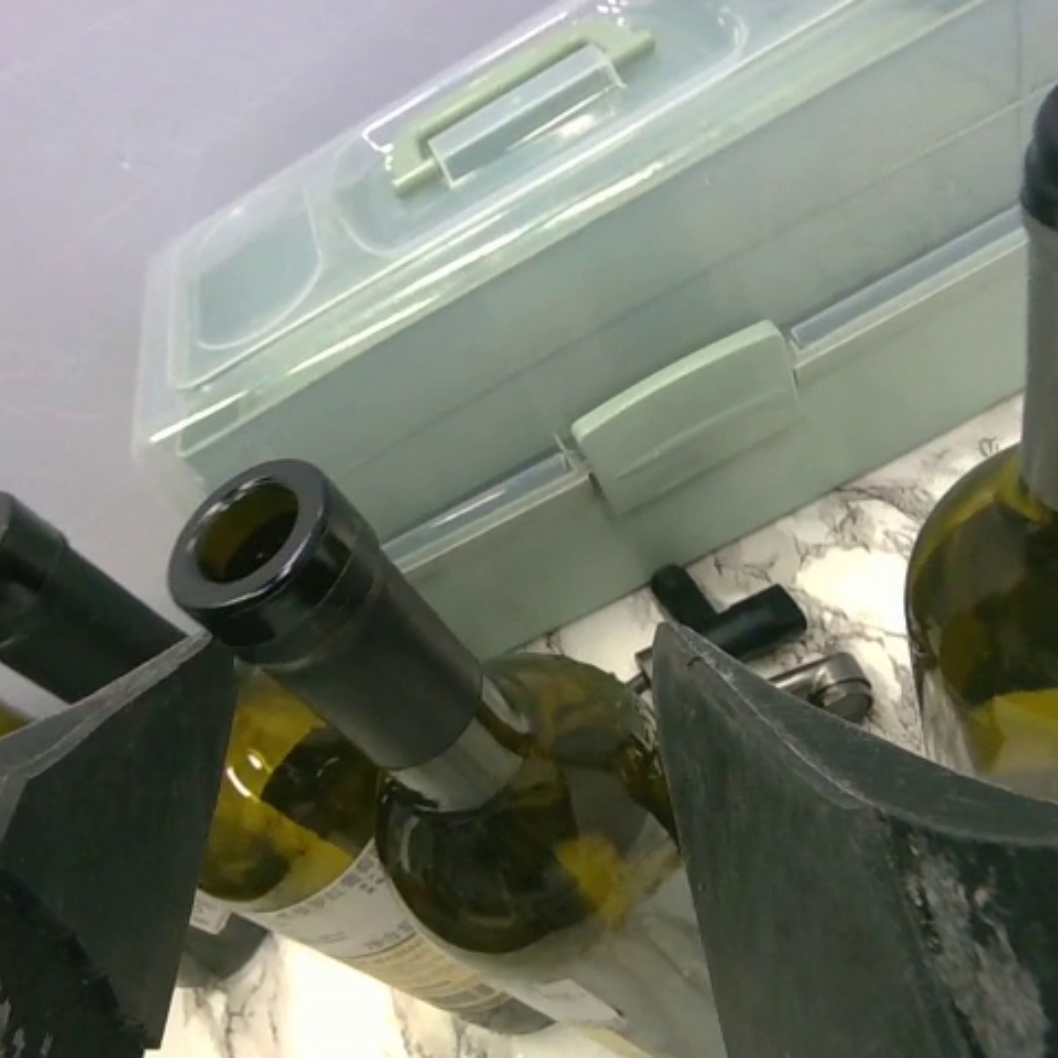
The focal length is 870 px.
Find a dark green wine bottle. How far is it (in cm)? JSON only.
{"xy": [523, 832], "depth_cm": 16.9}
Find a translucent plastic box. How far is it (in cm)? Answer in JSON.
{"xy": [519, 307], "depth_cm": 32.1}
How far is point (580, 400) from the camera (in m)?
0.350
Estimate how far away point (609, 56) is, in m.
0.354
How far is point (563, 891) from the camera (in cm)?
17.2
